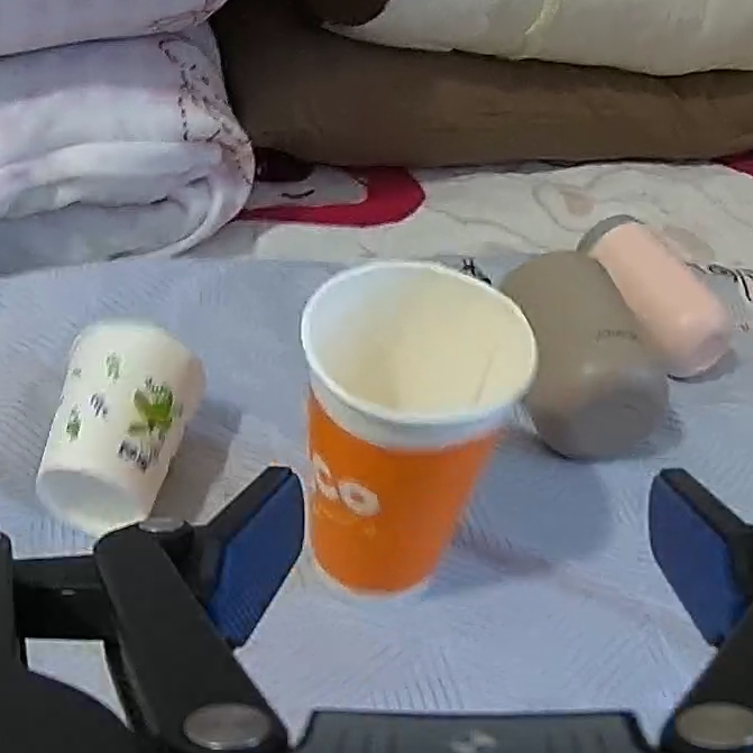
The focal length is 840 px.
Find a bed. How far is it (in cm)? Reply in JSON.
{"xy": [571, 607], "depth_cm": 36.5}
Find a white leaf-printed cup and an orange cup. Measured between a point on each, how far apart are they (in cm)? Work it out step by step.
White leaf-printed cup: pixel (122, 428), depth ≈ 33.0 cm
Orange cup: pixel (403, 433), depth ≈ 26.8 cm
Gap in the image plane ≈ 12.5 cm
Depth gap = 33.0 − 26.8 = 6.2 cm
Distance = √(gap in the image plane² + depth gap²) = √(12.5² + 6.2²) = 14.0 cm
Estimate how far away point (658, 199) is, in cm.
76.6
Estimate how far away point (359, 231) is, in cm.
61.6
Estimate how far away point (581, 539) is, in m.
0.398
